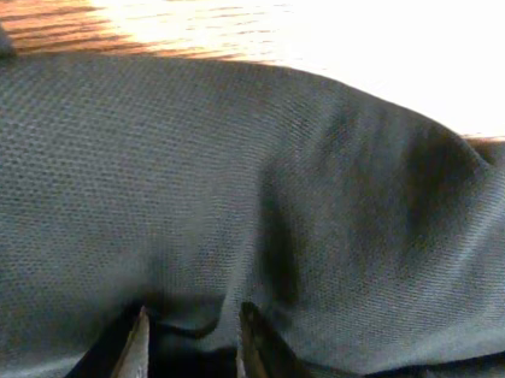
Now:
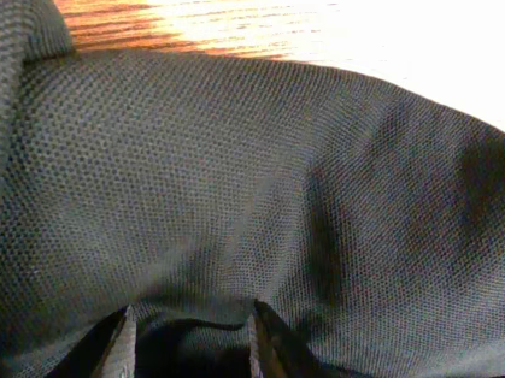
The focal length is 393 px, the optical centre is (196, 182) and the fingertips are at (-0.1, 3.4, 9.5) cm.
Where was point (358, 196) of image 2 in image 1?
[310, 193]
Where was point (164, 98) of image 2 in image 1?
[101, 97]
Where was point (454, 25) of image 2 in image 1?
[401, 25]
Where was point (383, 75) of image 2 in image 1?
[333, 74]
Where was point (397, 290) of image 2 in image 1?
[349, 284]
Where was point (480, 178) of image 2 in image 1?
[425, 173]
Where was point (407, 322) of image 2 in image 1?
[360, 315]
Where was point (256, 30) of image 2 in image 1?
[205, 31]
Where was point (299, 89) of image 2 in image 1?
[244, 87]
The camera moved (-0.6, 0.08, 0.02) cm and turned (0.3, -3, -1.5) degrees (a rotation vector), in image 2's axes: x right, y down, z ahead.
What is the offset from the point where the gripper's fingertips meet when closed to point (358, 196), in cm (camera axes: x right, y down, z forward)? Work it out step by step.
Match in image 1: (310, 193)
Lens distortion: small
With the camera's turn undone = (310, 193) rotated by (-0.3, 3, 1.5) degrees = (332, 199)
Disparity in x = 332 − 358 = -26 px
Pixels from centre = 332 − 196 = 136 px
Depth = (focal length × move right − pixels from centre × move ahead) / disparity = (393 × (-0.6) − 136 × 0.02) / (-26) = (-235.8 − 2.72) / (-26) = -238.52 / (-26) = 9.2 cm
Right of the camera = (x − centre x) × depth / focal length = (358 − 196) × 9.2 / 393 = 3.8 cm
Down from the camera = (y − centre y) × depth / focal length = (196 − 182) × 9.2 / 393 = 0.3 cm
From the fingertips = (right, down, depth) − fingertips = (3.8, 0.3, 9.2) − (-0.1, 3.4, 9.5) = (3.9, -3.1, -0.3) cm
Would closing now pinch that exact spot? no
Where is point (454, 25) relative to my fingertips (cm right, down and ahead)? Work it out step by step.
Match in image 1: (401, 25)
Lens distortion: small
With the camera's turn undone = (401, 25) rotated by (-0.3, 3, 1.5) degrees = (432, 29)
Disparity in x = 432 − 454 = -22 px
Pixels from centre = 432 − 196 = 236 px
Depth = (focal length × move right − pixels from centre × move ahead) / disparity = (393 × (-0.6) − 236 × 0.02) / (-22) = (-235.8 − 4.72) / (-22) = -240.52 / (-22) = 10.9 cm
Right of the camera ≈ 7.3 cm
Down from the camera ≈ -4.5 cm
From the fingertips = (right, down, depth) − fingertips = (7.3, -4.5, 10.9) − (-0.1, 3.4, 9.5) = (7.4, -7.9, 1.4) cm
Would closing now pinch that exact spot? no
